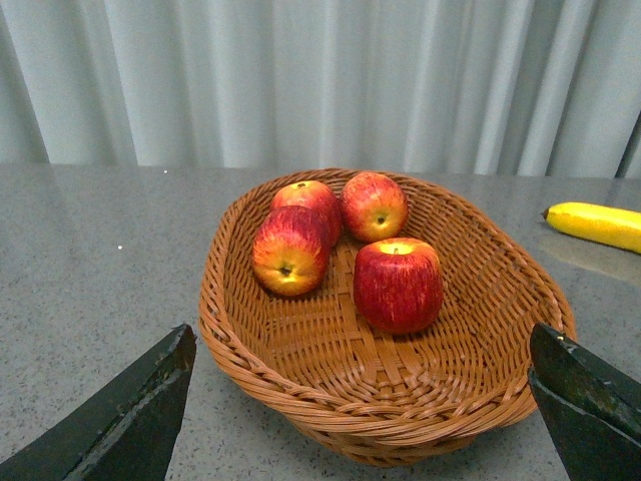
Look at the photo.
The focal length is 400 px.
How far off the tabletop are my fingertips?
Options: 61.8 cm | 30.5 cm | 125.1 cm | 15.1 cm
15.1 cm
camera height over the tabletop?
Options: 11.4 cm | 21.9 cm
21.9 cm
